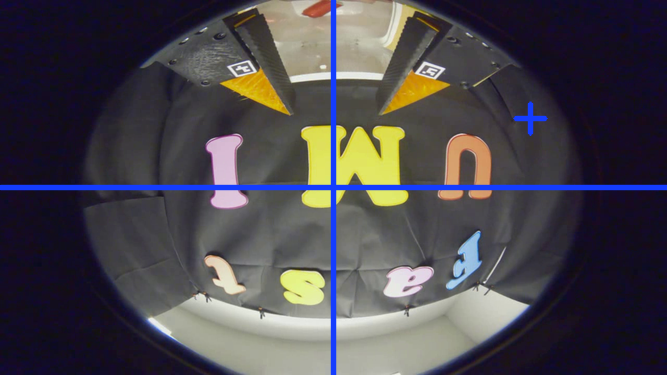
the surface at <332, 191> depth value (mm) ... 527
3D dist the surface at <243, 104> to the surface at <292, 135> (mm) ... 272
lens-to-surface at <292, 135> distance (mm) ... 517
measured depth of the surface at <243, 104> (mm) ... 513
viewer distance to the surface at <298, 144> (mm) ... 520
